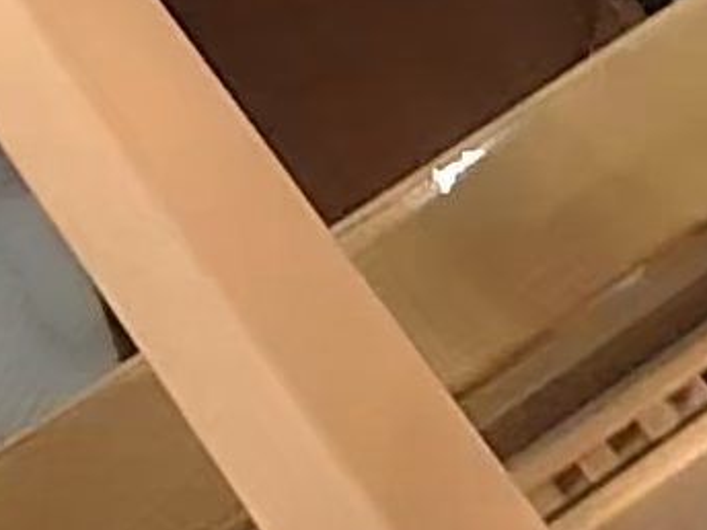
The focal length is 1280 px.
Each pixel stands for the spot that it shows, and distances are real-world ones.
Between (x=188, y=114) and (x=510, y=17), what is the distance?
65.1 centimetres

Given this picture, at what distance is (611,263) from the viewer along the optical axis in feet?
1.63

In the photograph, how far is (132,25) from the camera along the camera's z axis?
0.43 m

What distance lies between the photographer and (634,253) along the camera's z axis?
1.637ft

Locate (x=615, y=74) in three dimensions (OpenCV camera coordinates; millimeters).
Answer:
(100, -72, 483)

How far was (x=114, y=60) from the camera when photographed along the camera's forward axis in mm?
420

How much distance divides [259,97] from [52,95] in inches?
22.49

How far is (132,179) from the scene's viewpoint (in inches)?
15.99

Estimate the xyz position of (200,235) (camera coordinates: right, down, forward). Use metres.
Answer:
(-0.048, -0.010, 0.401)

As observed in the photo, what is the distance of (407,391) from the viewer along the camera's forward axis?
404 millimetres

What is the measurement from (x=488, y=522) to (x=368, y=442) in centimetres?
4.4

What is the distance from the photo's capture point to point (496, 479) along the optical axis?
41.2 cm

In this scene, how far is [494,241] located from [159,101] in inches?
5.58

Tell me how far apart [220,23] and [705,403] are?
603mm

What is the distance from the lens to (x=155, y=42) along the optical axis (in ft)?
1.41

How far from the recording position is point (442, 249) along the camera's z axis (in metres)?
0.48

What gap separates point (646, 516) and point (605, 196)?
0.421 feet

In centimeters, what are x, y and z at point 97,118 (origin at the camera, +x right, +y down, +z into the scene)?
(-8.2, -4.7, 41.0)
